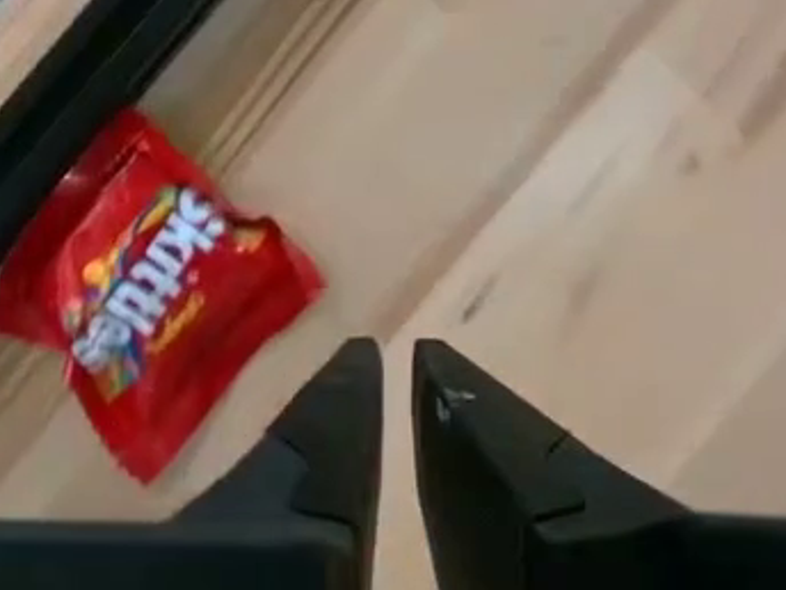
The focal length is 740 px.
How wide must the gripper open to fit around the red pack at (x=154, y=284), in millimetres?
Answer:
66 mm
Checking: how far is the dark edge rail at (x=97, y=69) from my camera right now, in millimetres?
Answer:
188 mm
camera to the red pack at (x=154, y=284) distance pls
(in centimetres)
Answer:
18.7 cm
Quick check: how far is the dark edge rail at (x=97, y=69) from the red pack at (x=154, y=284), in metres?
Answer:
0.057 m
